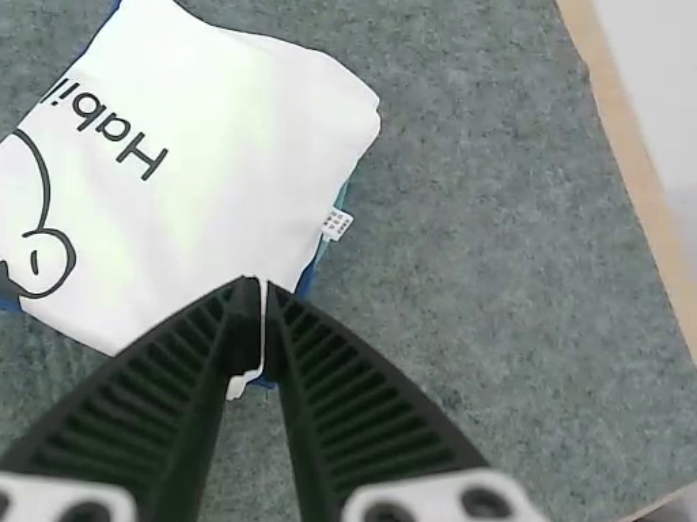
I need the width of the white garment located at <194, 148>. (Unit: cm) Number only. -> 13.9
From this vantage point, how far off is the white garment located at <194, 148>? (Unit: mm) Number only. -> 279
